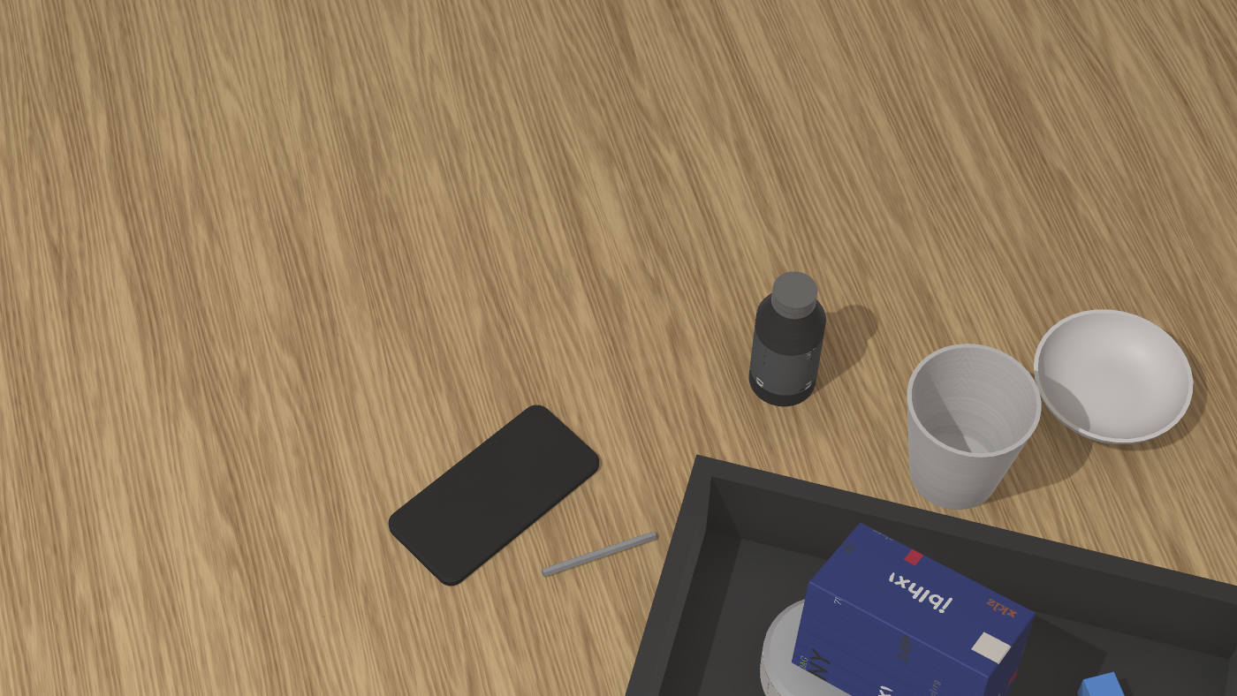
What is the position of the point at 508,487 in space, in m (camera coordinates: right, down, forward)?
(-0.075, 0.095, 1.478)

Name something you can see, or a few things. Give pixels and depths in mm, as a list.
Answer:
- box (906,625): 1289 mm
- bottle (787,341): 1462 mm

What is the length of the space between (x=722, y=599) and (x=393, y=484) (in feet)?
0.785

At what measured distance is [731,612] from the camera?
1.434 meters

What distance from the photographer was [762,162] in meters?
1.648

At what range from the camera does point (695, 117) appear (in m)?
1.671

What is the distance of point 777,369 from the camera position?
1.490 metres

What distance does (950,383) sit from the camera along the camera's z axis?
4.830 ft

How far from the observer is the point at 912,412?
1417 mm

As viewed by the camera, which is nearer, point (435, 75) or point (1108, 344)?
point (1108, 344)

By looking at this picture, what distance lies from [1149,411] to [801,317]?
0.879 ft

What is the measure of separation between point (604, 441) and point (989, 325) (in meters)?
0.295

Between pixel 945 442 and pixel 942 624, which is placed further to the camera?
pixel 945 442

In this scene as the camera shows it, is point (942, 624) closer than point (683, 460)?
Yes

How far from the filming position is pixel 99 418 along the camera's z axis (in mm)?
1513

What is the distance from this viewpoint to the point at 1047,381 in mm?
1529

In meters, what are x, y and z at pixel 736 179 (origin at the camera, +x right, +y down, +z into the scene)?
(0.089, -0.127, 1.638)

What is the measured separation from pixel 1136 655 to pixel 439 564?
18.19 inches
